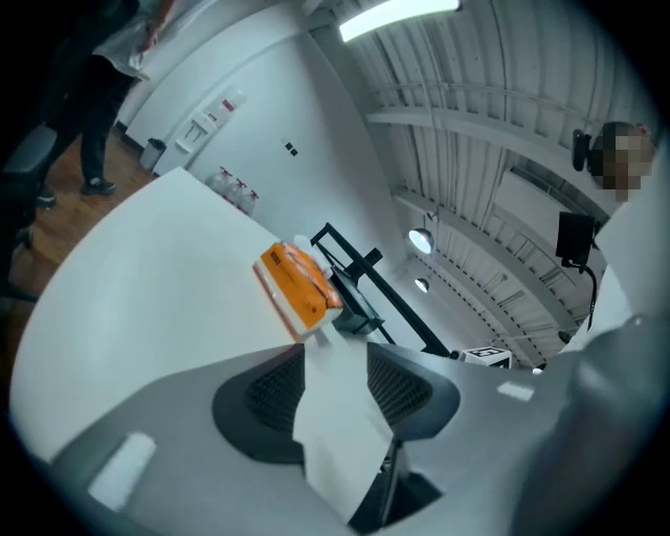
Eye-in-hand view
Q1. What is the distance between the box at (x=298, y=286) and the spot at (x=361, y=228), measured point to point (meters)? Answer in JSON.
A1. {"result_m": 3.64}

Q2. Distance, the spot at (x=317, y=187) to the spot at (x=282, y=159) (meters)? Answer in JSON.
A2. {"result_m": 0.77}

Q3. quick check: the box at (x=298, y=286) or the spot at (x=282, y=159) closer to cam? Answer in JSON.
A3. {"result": "box at (x=298, y=286)"}

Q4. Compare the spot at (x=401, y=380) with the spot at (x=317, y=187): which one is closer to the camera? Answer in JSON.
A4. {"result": "spot at (x=401, y=380)"}

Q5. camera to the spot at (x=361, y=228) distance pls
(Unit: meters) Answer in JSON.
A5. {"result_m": 3.67}

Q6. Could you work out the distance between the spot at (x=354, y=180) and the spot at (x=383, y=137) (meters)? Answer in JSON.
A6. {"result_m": 1.00}

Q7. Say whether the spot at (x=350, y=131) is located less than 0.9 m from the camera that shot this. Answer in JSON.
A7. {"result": false}

